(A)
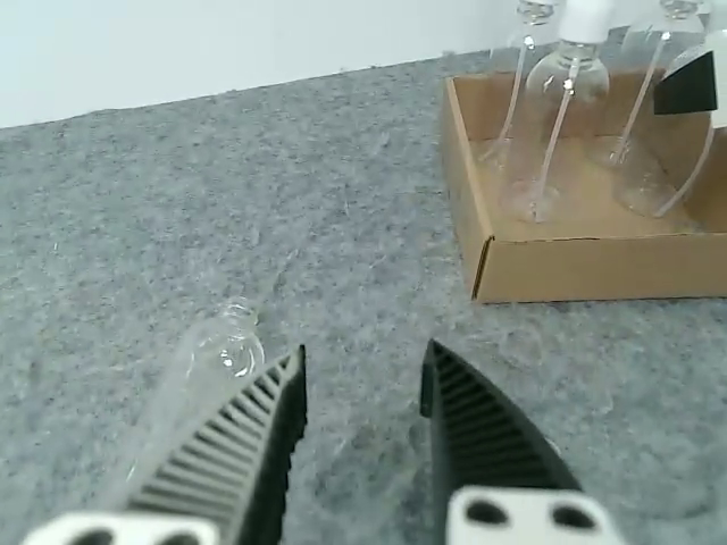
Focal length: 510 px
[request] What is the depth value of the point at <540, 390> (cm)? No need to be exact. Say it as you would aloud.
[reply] twenty-seven centimetres
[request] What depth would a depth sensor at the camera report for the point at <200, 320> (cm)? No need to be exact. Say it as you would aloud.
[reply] thirty-one centimetres
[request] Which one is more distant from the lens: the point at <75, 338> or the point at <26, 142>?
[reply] the point at <26, 142>
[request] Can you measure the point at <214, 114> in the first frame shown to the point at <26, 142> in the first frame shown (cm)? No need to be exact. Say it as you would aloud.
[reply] seventeen centimetres
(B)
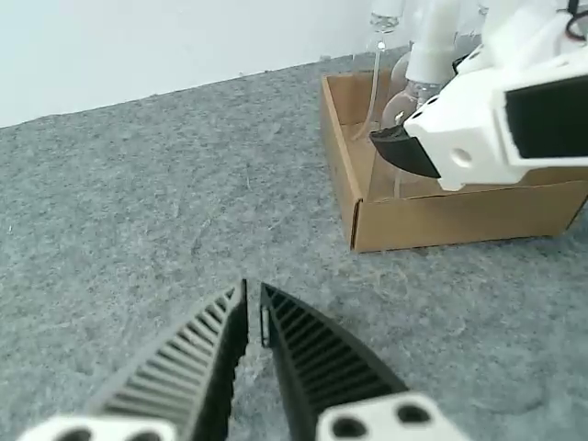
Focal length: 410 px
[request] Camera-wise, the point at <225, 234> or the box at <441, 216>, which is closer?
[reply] the box at <441, 216>
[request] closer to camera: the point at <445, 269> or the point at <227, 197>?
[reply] the point at <445, 269>
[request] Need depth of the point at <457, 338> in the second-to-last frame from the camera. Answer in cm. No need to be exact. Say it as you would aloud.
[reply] thirty centimetres
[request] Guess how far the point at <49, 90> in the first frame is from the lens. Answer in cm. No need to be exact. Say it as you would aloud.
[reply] forty-eight centimetres
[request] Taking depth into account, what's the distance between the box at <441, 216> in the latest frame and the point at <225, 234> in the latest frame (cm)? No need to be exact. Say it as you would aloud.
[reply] seventeen centimetres
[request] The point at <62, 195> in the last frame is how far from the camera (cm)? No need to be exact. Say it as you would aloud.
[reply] thirty-nine centimetres
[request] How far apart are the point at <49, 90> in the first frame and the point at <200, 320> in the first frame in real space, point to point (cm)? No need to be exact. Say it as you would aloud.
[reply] thirty-three centimetres
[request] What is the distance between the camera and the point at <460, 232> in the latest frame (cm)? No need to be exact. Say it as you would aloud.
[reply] thirty-one centimetres
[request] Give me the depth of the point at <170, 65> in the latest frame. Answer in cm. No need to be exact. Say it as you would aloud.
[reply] fifty-one centimetres
